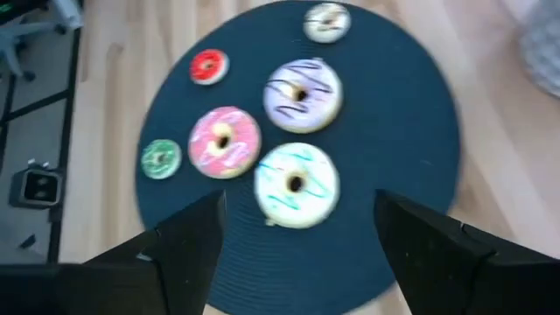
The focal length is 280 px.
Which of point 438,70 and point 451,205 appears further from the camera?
point 438,70

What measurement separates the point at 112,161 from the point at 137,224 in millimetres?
105

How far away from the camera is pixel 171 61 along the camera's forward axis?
416 millimetres

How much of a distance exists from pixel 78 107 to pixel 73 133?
0.148 ft

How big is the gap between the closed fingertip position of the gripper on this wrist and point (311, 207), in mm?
153

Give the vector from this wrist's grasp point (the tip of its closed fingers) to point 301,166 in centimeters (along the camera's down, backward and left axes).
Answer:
(-0.8, -16.3, -1.2)

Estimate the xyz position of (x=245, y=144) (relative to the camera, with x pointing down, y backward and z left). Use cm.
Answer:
(-1.2, -30.4, 3.5)

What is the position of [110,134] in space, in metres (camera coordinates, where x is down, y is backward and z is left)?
(-0.031, -0.411, 0.243)

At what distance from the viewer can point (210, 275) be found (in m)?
0.09

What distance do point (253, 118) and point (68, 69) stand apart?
379 mm

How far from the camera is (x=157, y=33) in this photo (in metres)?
0.44

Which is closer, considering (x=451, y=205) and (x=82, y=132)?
(x=451, y=205)

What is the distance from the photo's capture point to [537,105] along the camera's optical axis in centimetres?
25.6

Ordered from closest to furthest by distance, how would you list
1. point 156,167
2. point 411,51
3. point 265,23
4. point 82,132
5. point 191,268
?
point 191,268 → point 411,51 → point 156,167 → point 265,23 → point 82,132

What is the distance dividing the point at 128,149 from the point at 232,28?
0.22 metres

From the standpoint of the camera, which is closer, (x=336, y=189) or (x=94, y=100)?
(x=336, y=189)

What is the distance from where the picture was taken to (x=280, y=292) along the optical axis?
0.27 metres

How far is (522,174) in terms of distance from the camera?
0.802ft

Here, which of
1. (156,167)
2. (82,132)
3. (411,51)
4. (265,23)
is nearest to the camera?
(411,51)

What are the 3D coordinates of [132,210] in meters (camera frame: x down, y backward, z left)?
(0.069, -0.358, 0.184)

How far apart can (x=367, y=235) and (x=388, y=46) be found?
0.669ft

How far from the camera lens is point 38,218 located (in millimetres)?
390

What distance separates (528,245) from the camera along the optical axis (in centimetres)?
22.9

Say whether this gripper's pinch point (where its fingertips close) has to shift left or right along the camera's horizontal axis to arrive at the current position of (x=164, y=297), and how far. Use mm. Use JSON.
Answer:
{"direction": "left", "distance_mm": 34}

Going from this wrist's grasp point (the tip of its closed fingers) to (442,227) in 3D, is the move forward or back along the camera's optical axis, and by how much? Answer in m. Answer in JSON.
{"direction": "back", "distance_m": 0.037}

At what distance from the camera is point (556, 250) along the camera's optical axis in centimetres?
22.3

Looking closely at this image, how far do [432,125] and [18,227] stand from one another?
525 mm
